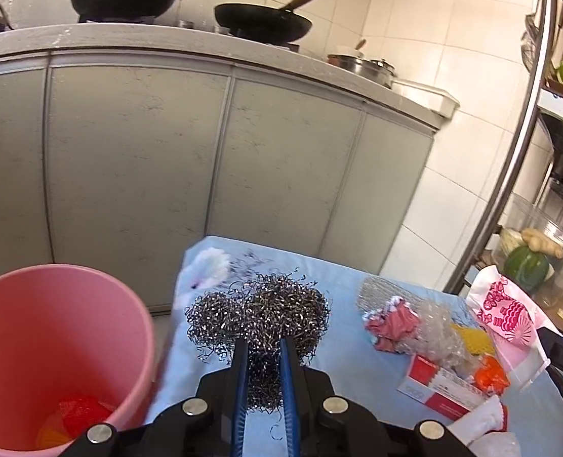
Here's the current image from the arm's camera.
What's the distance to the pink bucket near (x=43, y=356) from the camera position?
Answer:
Around 27.4 cm.
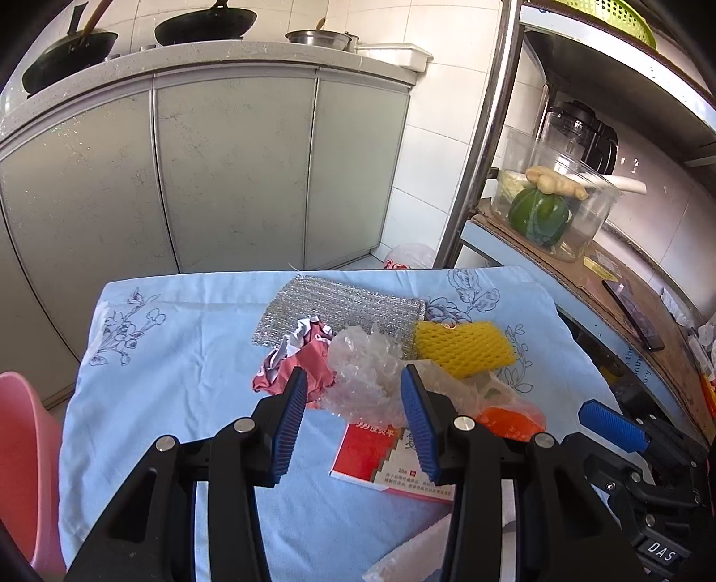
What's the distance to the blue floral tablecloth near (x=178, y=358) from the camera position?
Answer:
Around 18.0 cm.
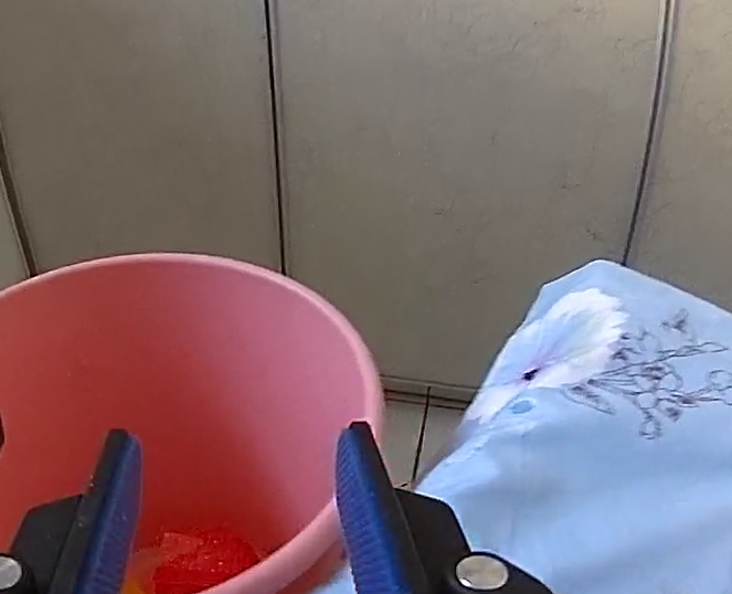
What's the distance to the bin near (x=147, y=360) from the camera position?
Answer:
Around 37.2 cm.
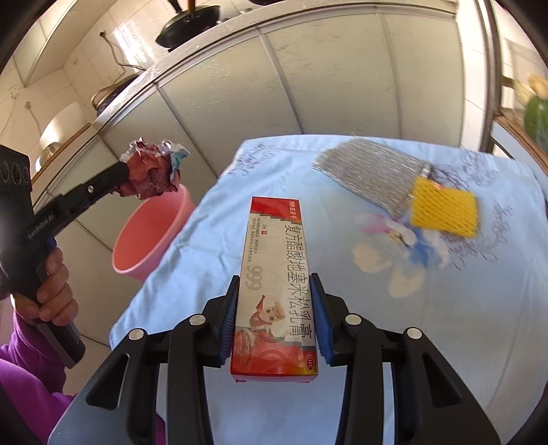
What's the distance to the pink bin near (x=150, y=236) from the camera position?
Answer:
Around 45.7 cm.
